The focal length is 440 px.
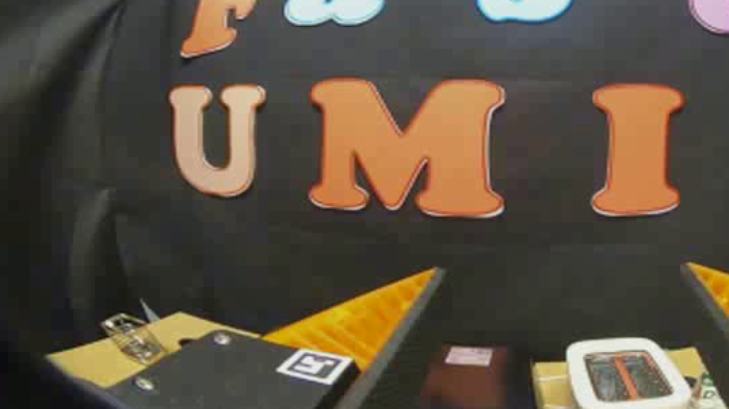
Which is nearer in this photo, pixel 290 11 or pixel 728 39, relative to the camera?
pixel 728 39

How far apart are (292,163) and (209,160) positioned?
0.878ft

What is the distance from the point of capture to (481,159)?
0.884 meters

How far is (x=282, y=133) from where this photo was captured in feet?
3.441

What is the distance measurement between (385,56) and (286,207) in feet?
1.501

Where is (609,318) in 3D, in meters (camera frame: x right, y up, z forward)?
(0.482, -0.302, 0.818)

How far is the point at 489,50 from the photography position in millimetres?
871

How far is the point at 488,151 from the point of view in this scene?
88.1 cm

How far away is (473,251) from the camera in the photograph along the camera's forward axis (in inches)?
35.65

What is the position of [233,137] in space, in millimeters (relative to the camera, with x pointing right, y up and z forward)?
(-346, 171, 1104)

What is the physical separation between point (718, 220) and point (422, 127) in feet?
2.264

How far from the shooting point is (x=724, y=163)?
27.97 inches

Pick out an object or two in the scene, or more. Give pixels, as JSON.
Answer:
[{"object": "white pop-up toaster", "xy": [628, 394]}]

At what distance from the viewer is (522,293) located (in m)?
0.876

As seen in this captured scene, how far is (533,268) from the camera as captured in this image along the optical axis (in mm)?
866

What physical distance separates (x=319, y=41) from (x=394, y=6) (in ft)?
0.681
